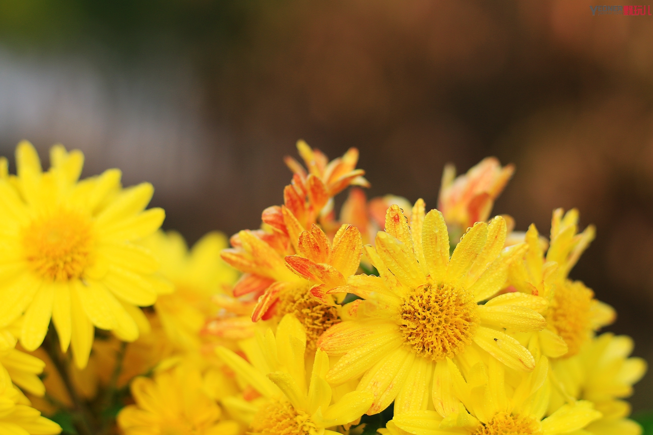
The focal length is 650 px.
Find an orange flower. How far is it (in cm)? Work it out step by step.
Pixel: (295, 250)
Opposite edges: (250, 334), (350, 149)
Size in pixels = √((350 - 250)² + (334 - 149)²) = 210 px
True size ≈ 4.1 cm
Depth = focal length · true size / size in pixels = 650 · 4.1 / 210 = 12.7 cm
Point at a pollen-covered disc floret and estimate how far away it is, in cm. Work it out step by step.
Pixel: (438, 320)
Opposite edges: (403, 335), (476, 305)
Size in pixels = √((476 - 403)² + (335 - 305)²) = 79 px
True size ≈ 1.4 cm
Depth = focal length · true size / size in pixels = 650 · 1.4 / 79 = 11.5 cm
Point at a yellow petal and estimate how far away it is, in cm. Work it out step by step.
Pixel: (435, 244)
Opposite edges: (433, 209), (438, 281)
Size in pixels = √((438 - 433)² + (281 - 209)²) = 72 px
True size ≈ 1.3 cm
Depth = focal length · true size / size in pixels = 650 · 1.3 / 72 = 11.7 cm
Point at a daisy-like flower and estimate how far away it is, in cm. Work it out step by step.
Pixel: (430, 311)
Opposite edges: (333, 383), (522, 244)
Size in pixels = √((522 - 333)² + (383 - 244)²) = 235 px
True size ≈ 4.2 cm
Depth = focal length · true size / size in pixels = 650 · 4.2 / 235 = 11.6 cm
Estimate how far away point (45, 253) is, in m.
0.138
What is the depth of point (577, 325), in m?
0.135
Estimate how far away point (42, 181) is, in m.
0.147
